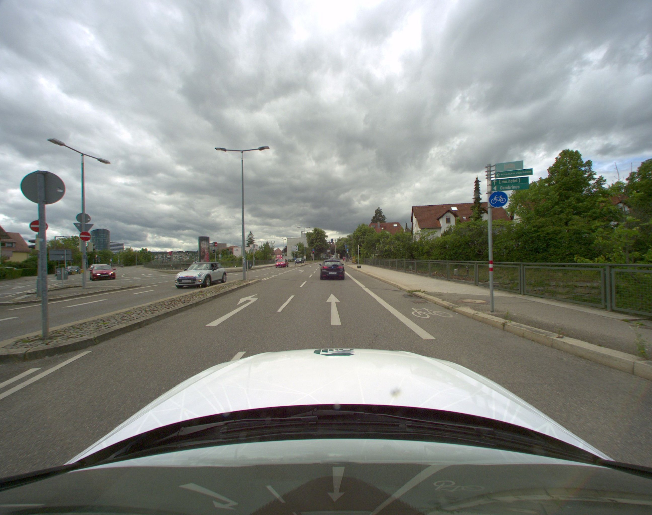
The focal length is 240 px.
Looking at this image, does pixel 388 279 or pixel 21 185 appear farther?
pixel 388 279

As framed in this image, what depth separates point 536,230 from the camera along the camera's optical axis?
91.4 feet

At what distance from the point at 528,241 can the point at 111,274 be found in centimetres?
4448

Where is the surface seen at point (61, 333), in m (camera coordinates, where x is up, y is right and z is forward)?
(-1.44, -5.05, 4.58)

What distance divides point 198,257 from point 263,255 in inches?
1322

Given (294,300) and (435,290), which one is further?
(435,290)

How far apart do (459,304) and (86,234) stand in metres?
20.3

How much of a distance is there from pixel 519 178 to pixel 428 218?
42.1m

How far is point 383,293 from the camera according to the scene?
10.3 m

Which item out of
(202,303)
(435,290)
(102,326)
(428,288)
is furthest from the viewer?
(428,288)

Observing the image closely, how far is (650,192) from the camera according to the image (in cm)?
2528

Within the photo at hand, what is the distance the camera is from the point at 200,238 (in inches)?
1364

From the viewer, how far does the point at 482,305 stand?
6975 mm

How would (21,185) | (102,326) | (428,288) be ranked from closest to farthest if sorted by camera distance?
(21,185) < (102,326) < (428,288)

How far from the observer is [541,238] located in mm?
27369

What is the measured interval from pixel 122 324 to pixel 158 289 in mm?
9545

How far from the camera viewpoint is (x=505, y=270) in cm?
2984

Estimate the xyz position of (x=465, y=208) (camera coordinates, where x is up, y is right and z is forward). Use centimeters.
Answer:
(913, 2627, 4737)

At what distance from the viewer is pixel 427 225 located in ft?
147

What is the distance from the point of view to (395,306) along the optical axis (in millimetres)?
7574

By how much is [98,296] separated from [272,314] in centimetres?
1050

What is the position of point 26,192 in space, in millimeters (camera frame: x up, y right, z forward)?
(1116, -5420, 4344)

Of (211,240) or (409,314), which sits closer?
(409,314)
